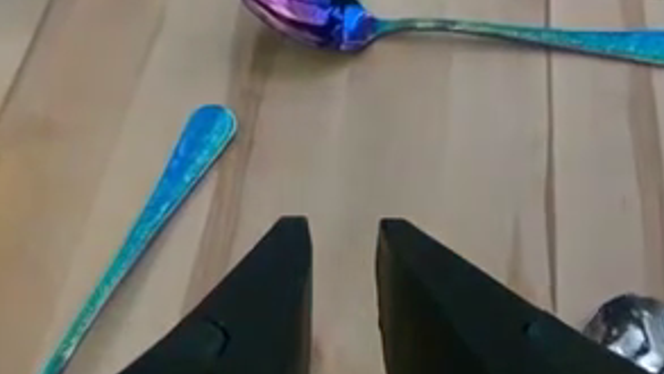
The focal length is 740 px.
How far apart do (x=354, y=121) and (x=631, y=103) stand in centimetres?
11.9

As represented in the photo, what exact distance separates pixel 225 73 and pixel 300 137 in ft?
0.151

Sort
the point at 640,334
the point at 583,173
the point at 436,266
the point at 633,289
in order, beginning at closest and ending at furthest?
1. the point at 436,266
2. the point at 640,334
3. the point at 633,289
4. the point at 583,173

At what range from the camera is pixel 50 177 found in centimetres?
28.4

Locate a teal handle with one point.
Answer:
(141,232)

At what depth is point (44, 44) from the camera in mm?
316

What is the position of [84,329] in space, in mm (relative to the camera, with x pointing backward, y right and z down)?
(-255, -86, 49)

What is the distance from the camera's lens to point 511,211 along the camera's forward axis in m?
0.290

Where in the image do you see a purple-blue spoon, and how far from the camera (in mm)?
[456,23], 333 mm

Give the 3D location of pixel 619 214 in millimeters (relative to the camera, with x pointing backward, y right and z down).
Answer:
(-293, 110, 10)

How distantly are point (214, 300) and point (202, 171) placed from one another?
0.703 feet

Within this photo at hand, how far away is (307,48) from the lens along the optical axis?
0.324m

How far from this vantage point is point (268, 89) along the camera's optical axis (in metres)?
0.312

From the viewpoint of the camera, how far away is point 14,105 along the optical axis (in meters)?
0.299

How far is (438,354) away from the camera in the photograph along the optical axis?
81mm

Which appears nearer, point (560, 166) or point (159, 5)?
point (560, 166)

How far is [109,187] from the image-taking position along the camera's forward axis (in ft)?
0.931

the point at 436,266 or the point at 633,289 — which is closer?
the point at 436,266

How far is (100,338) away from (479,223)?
0.145 metres
